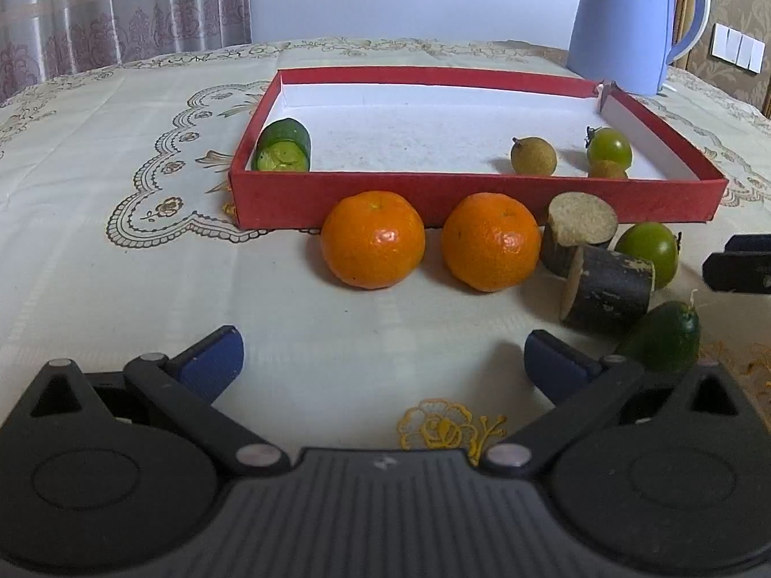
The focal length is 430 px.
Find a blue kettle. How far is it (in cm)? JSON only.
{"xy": [624, 20], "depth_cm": 46.5}
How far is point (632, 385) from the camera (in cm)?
7.7
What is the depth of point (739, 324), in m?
0.16
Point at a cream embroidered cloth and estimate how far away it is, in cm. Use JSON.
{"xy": [89, 240], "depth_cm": 20.1}
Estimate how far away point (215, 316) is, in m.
0.17
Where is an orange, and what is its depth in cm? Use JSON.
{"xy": [372, 237], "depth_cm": 16.9}
